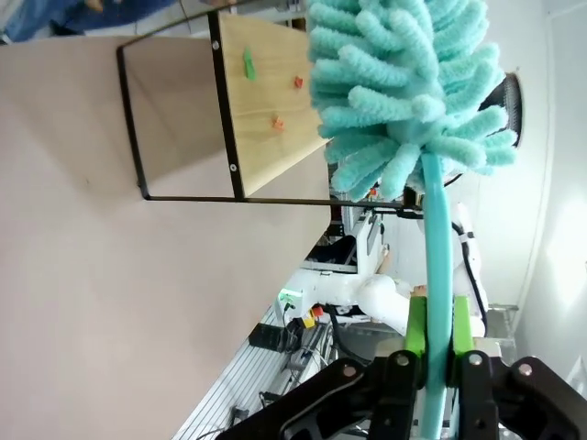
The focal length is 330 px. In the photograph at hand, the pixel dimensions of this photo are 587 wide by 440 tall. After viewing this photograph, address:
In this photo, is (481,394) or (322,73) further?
(322,73)

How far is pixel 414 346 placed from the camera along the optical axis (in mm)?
106

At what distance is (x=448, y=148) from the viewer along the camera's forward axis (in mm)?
113

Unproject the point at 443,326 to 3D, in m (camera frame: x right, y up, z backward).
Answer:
(0.051, -0.032, -0.108)

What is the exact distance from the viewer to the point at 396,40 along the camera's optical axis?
10.9 centimetres

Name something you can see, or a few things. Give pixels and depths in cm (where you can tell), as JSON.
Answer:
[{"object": "shelf", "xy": [266, 92]}, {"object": "duster handle", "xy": [438, 275], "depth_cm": 11.1}]

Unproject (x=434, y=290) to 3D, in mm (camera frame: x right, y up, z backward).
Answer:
(48, -19, -111)

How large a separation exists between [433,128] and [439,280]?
0.057 m

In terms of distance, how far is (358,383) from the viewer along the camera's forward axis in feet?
0.308

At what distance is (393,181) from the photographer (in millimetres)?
118

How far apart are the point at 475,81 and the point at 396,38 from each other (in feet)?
0.124

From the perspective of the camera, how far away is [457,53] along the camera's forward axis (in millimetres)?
115

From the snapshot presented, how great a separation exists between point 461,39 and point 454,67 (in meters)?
0.016

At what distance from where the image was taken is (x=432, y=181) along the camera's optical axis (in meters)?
0.116

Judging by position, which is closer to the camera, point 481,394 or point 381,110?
point 481,394

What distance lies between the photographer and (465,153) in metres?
0.109

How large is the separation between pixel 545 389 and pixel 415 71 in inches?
4.80
